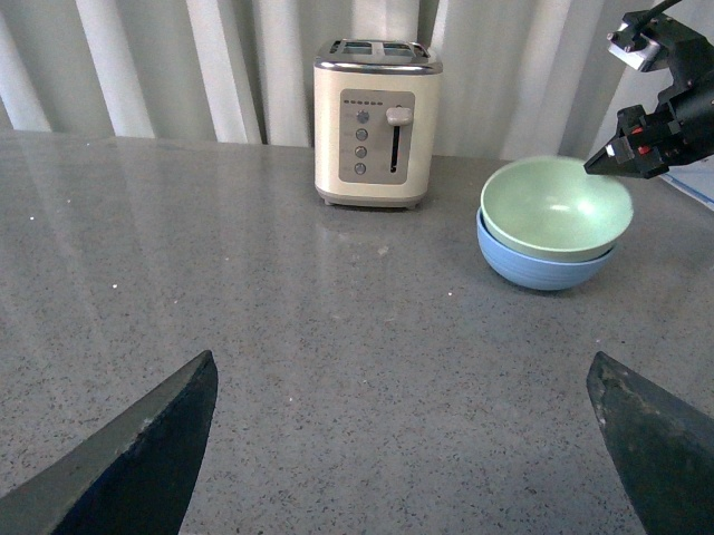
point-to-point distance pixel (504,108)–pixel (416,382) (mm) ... 574
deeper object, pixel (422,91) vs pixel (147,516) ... pixel (422,91)
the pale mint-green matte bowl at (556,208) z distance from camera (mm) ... 493
